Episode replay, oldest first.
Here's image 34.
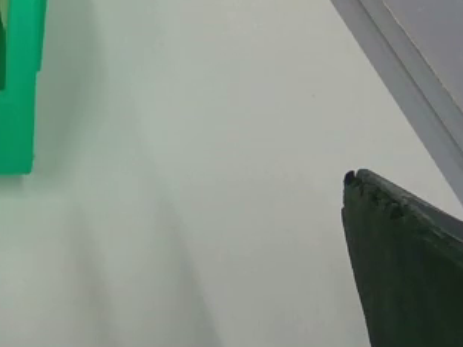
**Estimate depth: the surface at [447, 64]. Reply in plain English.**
Roughly 16 inches from the viewpoint.

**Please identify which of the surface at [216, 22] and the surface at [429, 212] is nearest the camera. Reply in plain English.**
The nearer one is the surface at [429, 212].

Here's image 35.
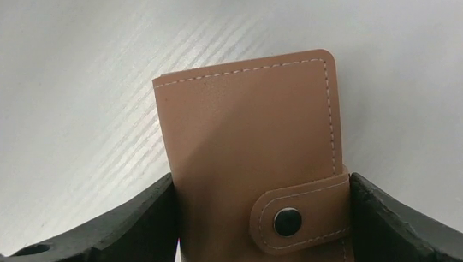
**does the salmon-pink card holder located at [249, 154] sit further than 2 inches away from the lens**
Yes.

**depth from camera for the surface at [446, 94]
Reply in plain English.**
It's 6 inches away.

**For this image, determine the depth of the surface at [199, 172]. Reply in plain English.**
Estimated at 5 inches.

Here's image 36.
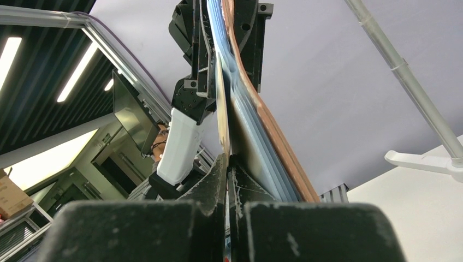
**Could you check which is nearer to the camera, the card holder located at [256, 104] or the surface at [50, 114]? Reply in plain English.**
That would be the card holder located at [256, 104].

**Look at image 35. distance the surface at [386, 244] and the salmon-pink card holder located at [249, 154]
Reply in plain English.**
Approximately 2 inches.

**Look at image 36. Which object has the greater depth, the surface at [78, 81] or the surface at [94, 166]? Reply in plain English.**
The surface at [94, 166] is the more distant one.

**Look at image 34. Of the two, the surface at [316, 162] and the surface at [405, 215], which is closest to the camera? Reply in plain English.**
The closer one is the surface at [405, 215].

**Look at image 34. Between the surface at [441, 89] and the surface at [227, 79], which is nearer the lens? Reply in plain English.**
It looks like the surface at [227, 79] is nearer.

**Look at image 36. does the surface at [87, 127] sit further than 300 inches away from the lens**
No.

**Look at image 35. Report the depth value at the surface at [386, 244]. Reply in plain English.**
Around 4 inches.

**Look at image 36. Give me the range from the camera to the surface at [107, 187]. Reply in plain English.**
Maybe 180 inches.

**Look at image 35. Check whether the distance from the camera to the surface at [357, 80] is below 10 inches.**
Yes.

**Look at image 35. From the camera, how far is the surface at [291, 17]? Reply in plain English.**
It's about 7 inches away.

